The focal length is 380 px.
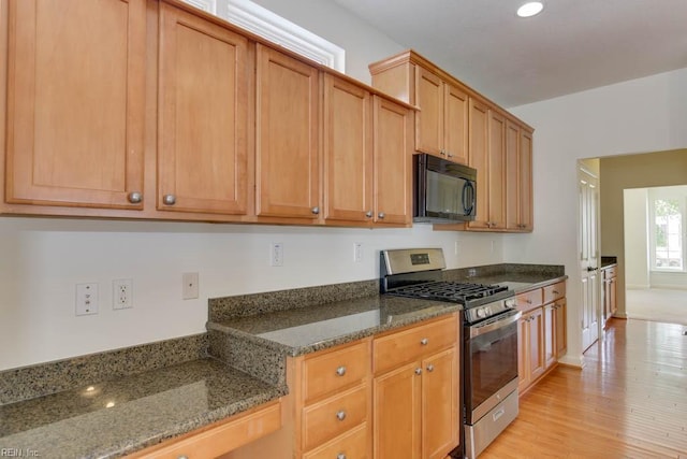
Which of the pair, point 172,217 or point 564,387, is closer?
point 172,217

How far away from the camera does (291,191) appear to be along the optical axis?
1708mm

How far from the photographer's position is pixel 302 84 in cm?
178

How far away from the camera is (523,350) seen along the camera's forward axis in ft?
10.1

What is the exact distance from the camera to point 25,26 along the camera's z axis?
1043 millimetres

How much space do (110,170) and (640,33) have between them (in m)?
3.50

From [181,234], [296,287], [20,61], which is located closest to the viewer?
[20,61]

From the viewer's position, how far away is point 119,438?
3.34 ft

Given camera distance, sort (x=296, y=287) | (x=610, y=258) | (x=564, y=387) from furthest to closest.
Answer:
1. (x=610, y=258)
2. (x=564, y=387)
3. (x=296, y=287)

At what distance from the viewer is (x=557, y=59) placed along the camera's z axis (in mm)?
3170

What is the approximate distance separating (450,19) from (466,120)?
74cm

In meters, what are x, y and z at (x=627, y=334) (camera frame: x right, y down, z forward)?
(3.81, 1.41, 5.09)

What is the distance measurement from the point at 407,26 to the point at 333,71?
3.73 feet

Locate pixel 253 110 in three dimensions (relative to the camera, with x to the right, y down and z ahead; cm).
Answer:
(-37, -49, 158)

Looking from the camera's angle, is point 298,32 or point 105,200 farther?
point 298,32

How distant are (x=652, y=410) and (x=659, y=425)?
0.85 feet

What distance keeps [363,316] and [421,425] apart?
0.66 metres

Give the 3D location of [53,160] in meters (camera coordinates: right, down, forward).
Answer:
(-0.83, -0.20, 1.08)

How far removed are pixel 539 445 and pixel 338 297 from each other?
5.28 feet

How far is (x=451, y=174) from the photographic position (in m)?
2.68

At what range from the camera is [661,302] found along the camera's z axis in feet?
24.3

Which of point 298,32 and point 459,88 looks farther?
point 459,88

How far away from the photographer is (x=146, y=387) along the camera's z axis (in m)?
1.36
